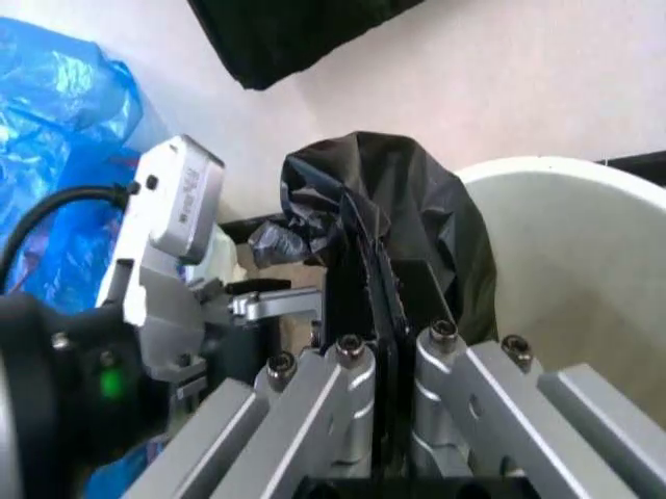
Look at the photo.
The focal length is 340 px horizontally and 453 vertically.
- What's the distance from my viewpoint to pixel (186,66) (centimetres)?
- The distance between the lens and pixel (186,66) is 49.2 centimetres.
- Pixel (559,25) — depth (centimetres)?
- The distance between the lens and pixel (559,25) is 36.6 centimetres.
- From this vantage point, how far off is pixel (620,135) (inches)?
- Pixel (620,135) has a depth from the camera of 17.2 inches.
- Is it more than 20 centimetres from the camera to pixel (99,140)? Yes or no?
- Yes.
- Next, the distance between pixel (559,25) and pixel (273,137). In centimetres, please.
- Straight-line distance, pixel (559,25) to pixel (273,137): 39.5 centimetres.
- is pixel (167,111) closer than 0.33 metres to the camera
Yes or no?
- No.
